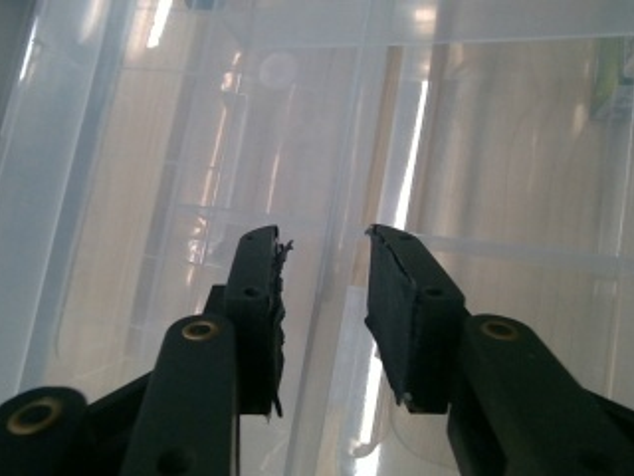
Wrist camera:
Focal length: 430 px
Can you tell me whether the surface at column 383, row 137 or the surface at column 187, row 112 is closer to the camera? The surface at column 383, row 137
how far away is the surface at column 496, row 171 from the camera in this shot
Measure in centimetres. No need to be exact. About 28 centimeters
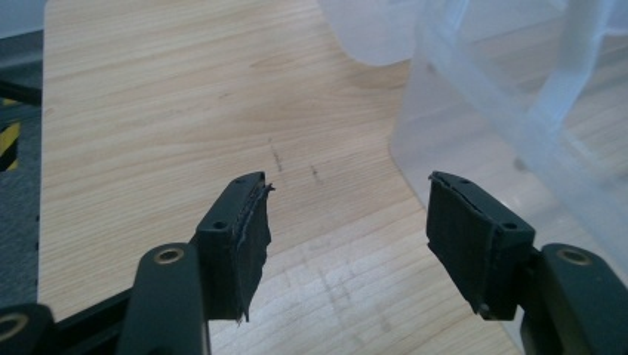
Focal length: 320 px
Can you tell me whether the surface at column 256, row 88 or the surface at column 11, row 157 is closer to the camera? The surface at column 256, row 88
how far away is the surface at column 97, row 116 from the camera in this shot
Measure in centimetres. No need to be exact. About 24 centimeters
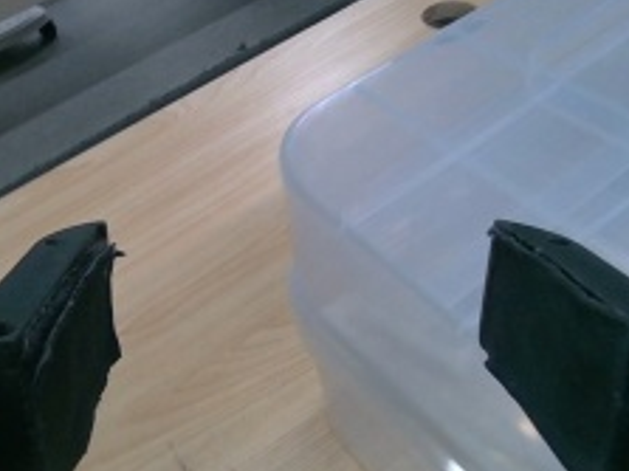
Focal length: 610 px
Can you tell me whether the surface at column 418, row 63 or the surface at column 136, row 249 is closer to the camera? The surface at column 418, row 63
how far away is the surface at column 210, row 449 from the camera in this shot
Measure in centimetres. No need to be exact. About 32 centimeters
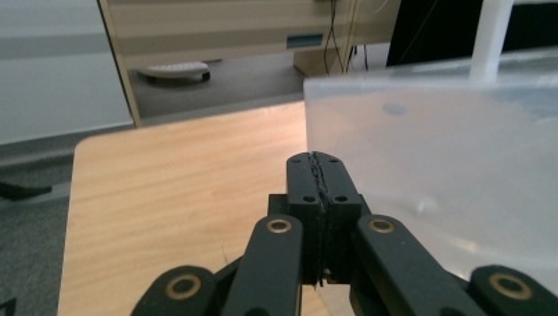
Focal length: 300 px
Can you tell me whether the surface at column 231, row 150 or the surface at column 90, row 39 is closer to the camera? The surface at column 231, row 150
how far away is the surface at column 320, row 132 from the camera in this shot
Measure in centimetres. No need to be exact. About 21 centimeters
